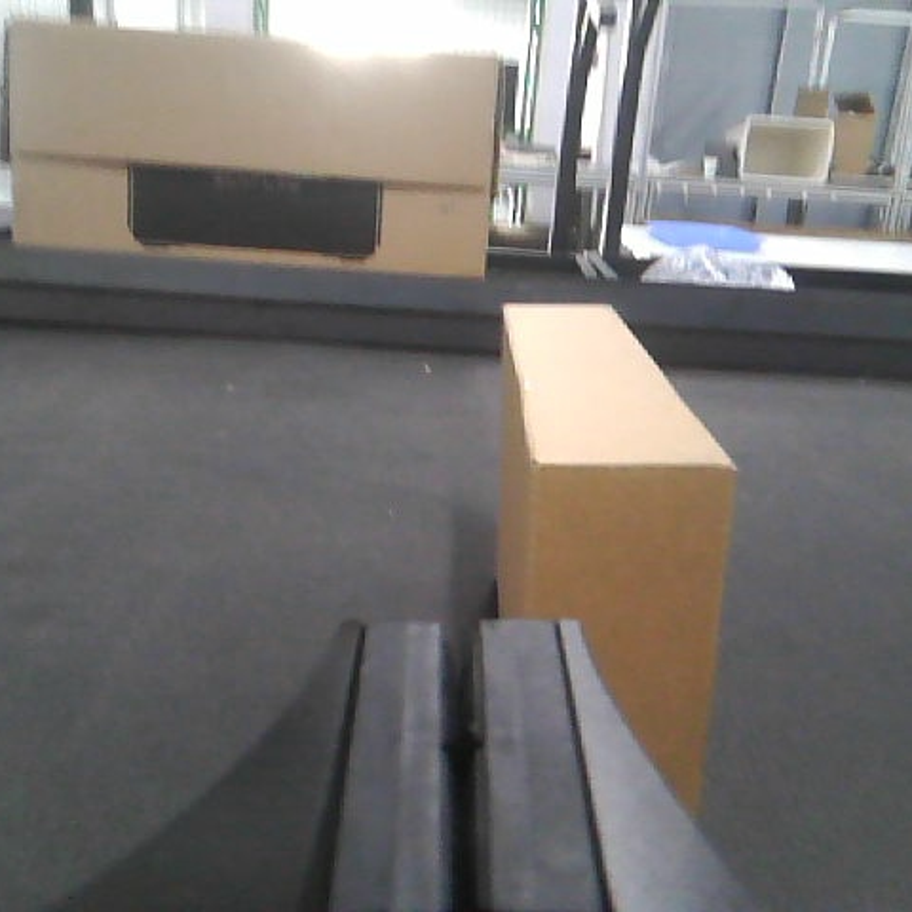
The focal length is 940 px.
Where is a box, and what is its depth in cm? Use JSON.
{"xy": [238, 147], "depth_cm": 93.2}
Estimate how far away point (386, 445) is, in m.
0.685
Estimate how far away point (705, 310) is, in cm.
95.4
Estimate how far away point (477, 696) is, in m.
0.103
